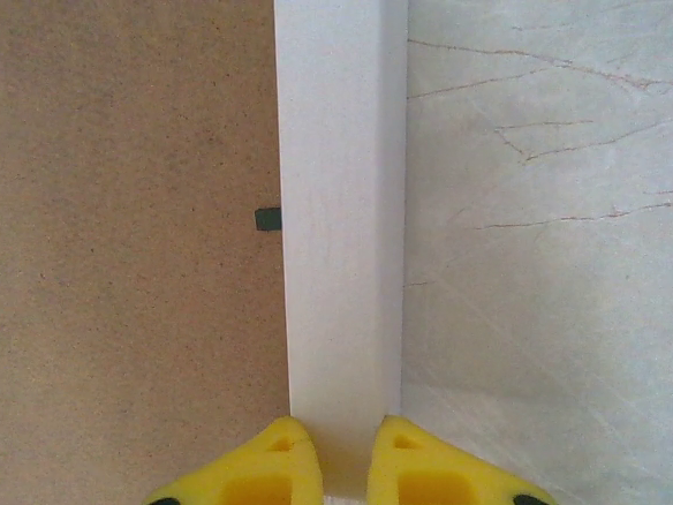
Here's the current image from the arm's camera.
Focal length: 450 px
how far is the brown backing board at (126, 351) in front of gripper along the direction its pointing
The brown backing board at (126, 351) is 4.3 cm ahead.
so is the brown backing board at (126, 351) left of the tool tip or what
yep
